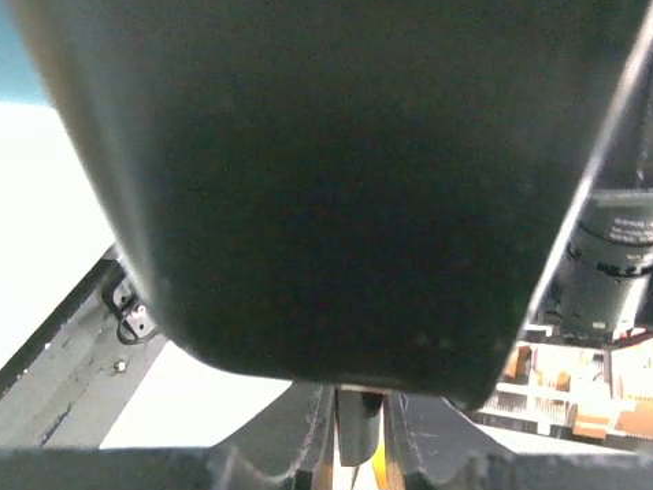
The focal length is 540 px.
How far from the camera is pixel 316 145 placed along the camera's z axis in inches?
2.07

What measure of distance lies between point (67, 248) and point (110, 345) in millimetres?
101

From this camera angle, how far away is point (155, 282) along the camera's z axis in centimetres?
6.8

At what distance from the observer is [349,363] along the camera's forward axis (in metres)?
0.072

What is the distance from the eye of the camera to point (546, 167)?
0.051 meters

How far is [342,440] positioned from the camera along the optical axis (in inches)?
4.57

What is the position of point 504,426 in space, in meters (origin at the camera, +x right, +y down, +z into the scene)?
(1.379, 1.405, 3.973)

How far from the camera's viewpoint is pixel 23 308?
421mm

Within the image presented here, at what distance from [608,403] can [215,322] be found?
426.7cm

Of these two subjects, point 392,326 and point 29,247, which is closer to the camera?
point 392,326

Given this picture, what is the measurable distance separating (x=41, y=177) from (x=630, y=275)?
0.418 metres

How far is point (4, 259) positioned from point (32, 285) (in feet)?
0.101

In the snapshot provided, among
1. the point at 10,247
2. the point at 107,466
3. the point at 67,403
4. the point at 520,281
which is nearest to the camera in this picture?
the point at 107,466

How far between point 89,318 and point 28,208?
110mm

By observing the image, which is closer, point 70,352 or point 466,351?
point 466,351

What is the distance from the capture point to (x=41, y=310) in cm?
43.7

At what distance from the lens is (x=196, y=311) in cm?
7.0

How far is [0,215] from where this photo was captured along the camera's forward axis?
0.399m

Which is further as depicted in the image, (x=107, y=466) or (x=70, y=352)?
(x=70, y=352)

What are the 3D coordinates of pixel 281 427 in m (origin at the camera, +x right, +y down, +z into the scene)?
(-0.007, 0.030, 0.087)

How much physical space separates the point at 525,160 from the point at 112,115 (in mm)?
40

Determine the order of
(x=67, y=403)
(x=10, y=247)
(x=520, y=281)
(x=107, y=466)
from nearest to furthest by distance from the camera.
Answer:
1. (x=107, y=466)
2. (x=520, y=281)
3. (x=10, y=247)
4. (x=67, y=403)

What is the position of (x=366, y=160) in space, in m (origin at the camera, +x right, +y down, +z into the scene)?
(0.004, -0.008, 0.053)
